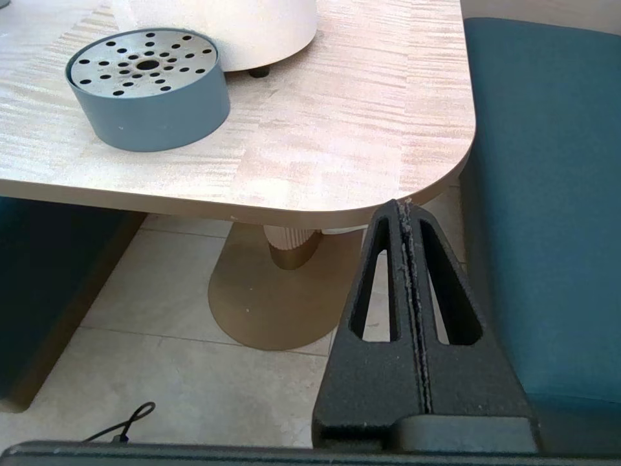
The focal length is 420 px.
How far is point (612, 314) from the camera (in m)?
0.626
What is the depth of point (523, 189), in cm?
79.3
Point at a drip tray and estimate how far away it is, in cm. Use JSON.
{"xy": [148, 90], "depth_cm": 32.2}
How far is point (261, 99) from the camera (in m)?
0.408
